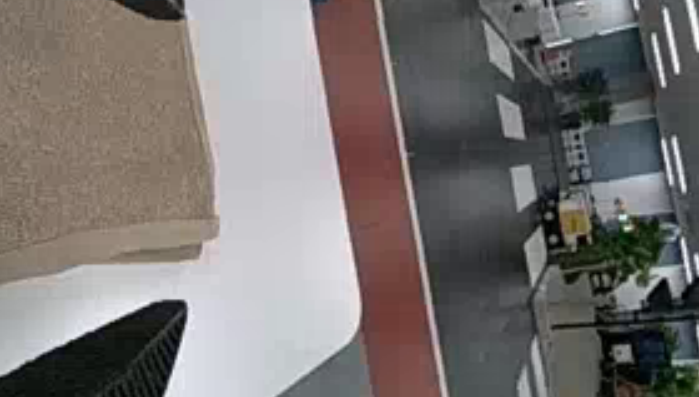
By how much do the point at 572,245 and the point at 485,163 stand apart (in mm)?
3944

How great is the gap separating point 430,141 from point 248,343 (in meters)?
3.448

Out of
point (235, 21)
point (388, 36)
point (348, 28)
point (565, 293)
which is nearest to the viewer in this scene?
point (235, 21)

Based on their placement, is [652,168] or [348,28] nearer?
[348,28]

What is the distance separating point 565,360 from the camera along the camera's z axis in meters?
7.482

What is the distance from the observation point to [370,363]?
2444 mm

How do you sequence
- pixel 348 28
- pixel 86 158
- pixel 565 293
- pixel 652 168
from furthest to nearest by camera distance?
pixel 652 168
pixel 565 293
pixel 348 28
pixel 86 158

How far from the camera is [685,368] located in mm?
11806

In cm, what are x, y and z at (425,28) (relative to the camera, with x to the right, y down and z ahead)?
(59.3, -132.1, 409.3)

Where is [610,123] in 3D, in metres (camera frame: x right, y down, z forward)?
(7.002, -2.000, 13.818)

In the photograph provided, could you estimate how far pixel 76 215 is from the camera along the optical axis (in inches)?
10.85

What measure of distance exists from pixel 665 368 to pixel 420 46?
38.497 feet

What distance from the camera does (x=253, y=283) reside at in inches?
17.05

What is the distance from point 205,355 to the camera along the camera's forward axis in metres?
0.377

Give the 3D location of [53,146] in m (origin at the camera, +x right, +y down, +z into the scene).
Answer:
(-0.140, -0.026, 0.271)

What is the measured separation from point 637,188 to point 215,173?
51.796 ft

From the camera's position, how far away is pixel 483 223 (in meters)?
4.763

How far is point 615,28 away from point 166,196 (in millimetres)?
14974

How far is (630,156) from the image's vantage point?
13.909 metres

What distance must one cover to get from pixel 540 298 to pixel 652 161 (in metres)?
9.480

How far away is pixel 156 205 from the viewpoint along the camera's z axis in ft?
1.058

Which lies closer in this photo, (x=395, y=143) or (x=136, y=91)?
(x=136, y=91)

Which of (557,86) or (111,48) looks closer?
(111,48)
